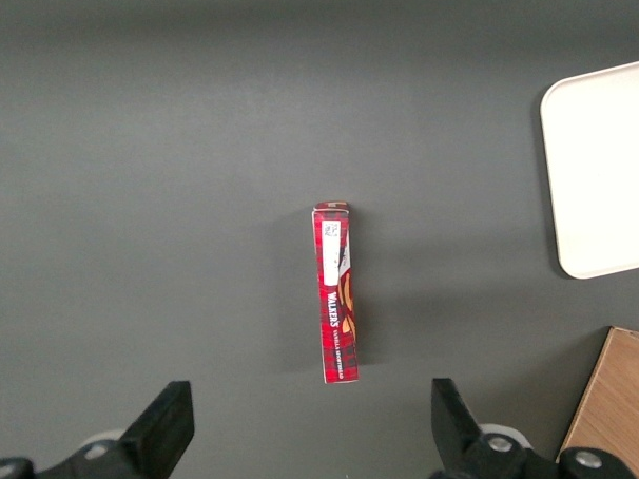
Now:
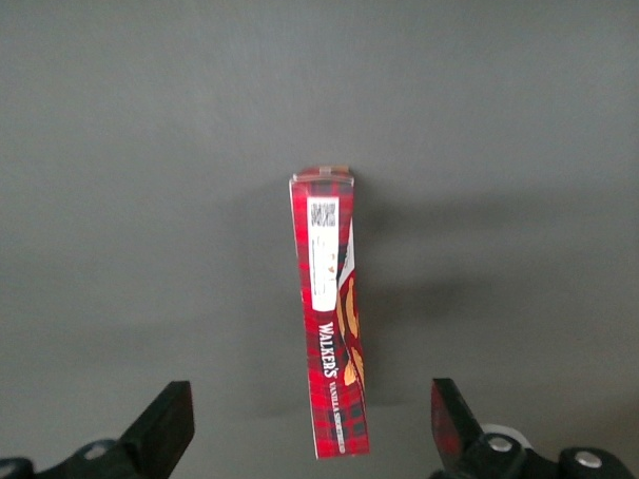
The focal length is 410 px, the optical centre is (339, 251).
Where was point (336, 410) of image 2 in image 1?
[337, 349]
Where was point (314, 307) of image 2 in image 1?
[325, 283]
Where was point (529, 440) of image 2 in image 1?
[473, 390]
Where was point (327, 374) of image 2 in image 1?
[332, 324]
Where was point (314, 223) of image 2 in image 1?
[326, 234]
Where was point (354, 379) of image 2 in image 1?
[349, 329]
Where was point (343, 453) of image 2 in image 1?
[342, 379]
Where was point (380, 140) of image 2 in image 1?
[366, 185]
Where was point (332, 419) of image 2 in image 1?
[335, 355]
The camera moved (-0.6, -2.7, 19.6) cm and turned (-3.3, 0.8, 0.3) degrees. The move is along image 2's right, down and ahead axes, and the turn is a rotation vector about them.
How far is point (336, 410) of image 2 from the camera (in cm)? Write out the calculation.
Match in image 1: (337, 349)
Lens distortion: small
With the camera's turn undone = (337, 349) rotated by (3.3, -0.8, -0.3) degrees = (332, 324)
Shift in y = 324 - 410 = -86 px
Pixels from centre = 324 - 251 = 73 px
Depth = (focal length × move down - pixels from centre × move ahead) / shift = (410 × (-2.7) - 73 × 19.6) / (-86) = (-1107 - 1430.8) / (-86) = -2537.8 / (-86) = 29.5 cm
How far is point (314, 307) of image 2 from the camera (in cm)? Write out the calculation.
Match in image 1: (325, 283)
Lens distortion: small
With the camera's turn undone = (325, 283) rotated by (3.3, -0.8, -0.3) degrees = (319, 259)
Shift in y = 259 - 307 = -48 px
Pixels from centre = 259 - 251 = 8 px
Depth = (focal length × move down - pixels from centre × move ahead) / shift = (410 × (-2.7) - 8 × 19.6) / (-48) = (-1107 - 156.8) / (-48) = -1263.8 / (-48) = 26.3 cm
